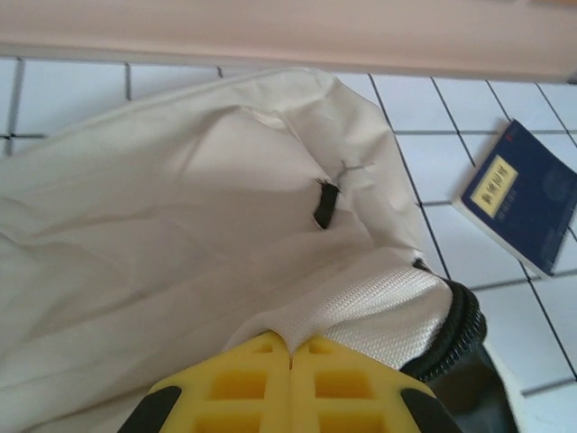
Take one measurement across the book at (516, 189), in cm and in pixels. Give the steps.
Actual span ≈ 12.9 cm
Endpoints: (483, 162), (568, 231)
Span in the image = sqrt((568 - 483)^2 + (231 - 162)^2) = 109 px
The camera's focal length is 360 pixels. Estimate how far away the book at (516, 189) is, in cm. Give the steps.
Distance = focal length * actual span / span in the image = 360 * 12.9 / 109 = 42.6 cm
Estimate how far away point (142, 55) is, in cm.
40.0
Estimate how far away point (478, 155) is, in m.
0.454
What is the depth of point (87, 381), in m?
0.234
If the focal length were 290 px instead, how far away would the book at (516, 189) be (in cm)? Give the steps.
Distance = focal length * actual span / span in the image = 290 * 12.9 / 109 = 34.3 cm
